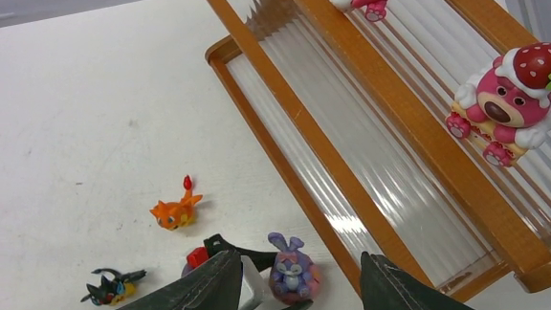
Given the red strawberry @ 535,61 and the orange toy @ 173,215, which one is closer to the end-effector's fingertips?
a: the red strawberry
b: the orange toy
a: the red strawberry
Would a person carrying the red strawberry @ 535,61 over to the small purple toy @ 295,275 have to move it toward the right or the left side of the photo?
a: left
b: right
a: left
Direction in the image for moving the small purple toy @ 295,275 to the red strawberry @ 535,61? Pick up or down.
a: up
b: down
a: up
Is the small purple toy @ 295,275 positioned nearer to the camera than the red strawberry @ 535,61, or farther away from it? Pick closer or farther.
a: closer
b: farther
b: farther
